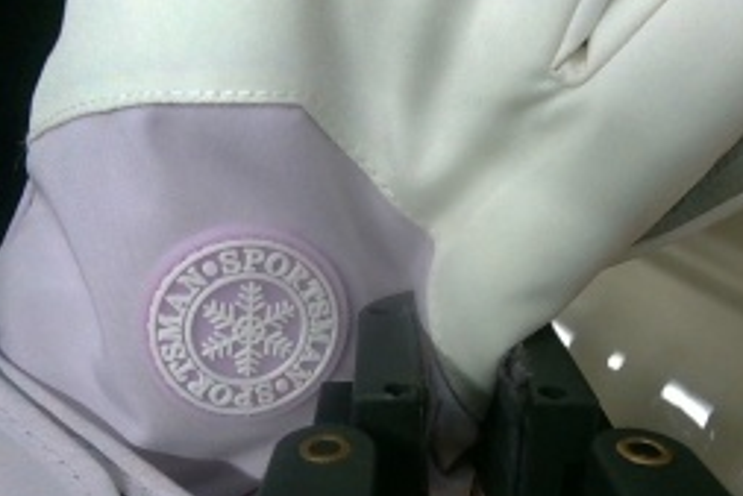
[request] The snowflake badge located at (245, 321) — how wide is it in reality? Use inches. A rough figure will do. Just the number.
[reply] 1
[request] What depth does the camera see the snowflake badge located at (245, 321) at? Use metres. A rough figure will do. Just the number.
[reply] 0.09
